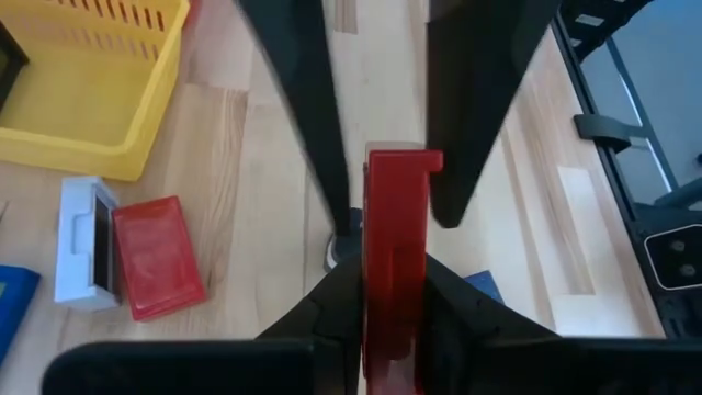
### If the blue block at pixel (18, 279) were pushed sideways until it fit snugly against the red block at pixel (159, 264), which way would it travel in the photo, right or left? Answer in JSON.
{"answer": "right"}

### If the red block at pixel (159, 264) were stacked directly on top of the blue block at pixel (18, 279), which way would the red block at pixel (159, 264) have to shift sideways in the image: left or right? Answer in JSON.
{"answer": "left"}

